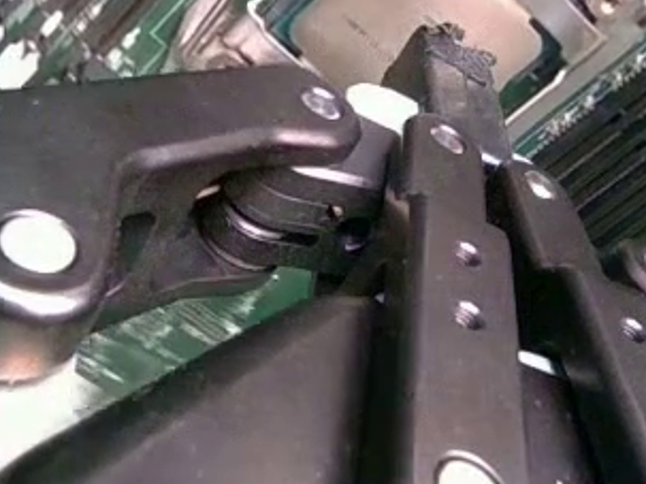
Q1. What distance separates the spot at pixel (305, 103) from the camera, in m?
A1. 0.110 m

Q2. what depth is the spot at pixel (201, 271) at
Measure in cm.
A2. 10.9 cm

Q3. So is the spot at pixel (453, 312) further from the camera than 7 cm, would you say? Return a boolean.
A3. true

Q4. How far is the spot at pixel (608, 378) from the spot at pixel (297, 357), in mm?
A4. 33 mm

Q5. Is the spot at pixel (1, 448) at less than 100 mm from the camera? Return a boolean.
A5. true

